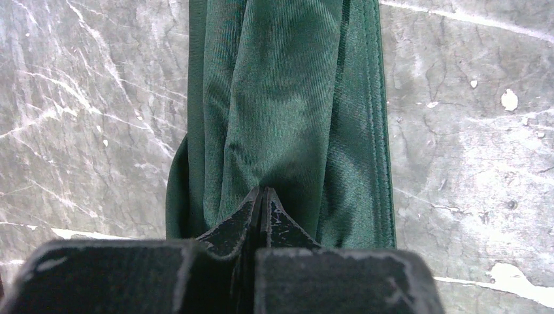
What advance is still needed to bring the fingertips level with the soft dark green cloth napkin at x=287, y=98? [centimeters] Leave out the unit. 2.9
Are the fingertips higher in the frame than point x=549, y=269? yes
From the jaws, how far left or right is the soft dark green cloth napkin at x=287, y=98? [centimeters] right by 1.1
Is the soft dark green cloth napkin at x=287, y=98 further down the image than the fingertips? no
